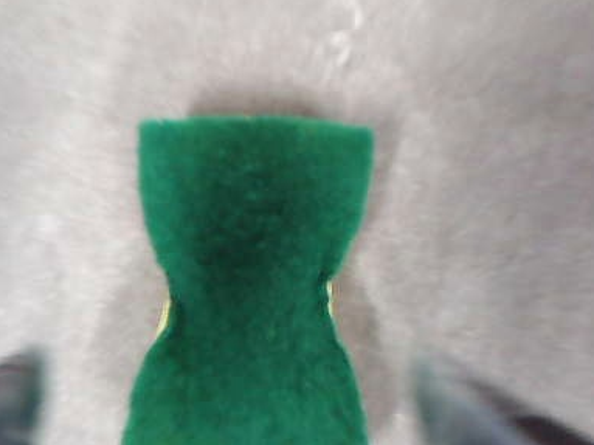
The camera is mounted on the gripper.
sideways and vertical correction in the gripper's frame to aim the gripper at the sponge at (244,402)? 4 millimetres right, then 37 millimetres down.
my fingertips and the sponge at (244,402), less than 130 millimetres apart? Yes.
